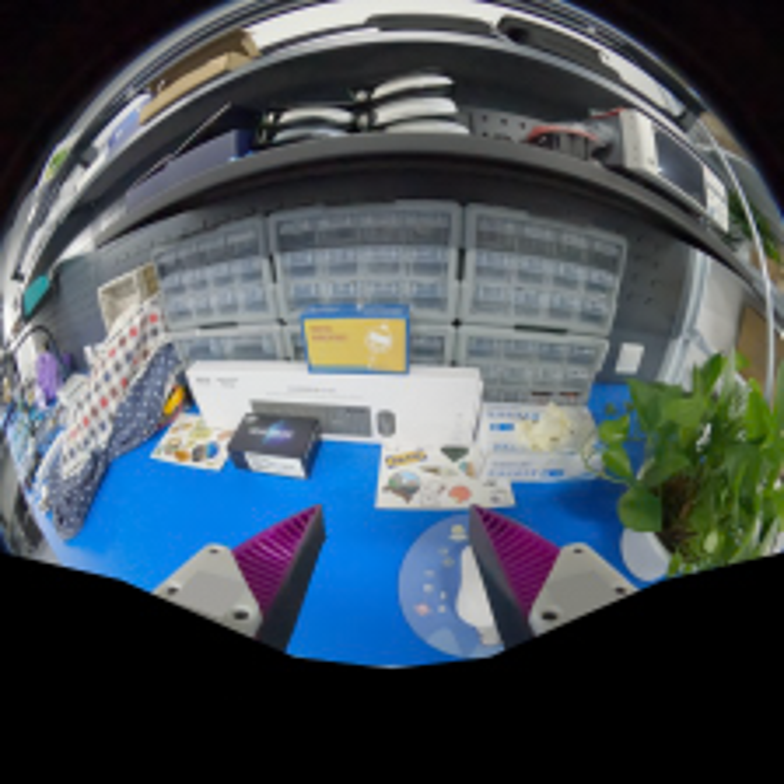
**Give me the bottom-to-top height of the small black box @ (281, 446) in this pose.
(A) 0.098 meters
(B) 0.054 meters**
B

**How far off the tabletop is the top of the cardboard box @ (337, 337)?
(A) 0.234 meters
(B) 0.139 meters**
A

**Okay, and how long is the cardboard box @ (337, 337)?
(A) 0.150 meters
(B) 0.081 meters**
A

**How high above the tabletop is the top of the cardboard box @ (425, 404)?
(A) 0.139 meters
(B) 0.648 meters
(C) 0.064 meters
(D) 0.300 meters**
A

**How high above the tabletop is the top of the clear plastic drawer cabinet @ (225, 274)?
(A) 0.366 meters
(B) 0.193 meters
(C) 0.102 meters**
A

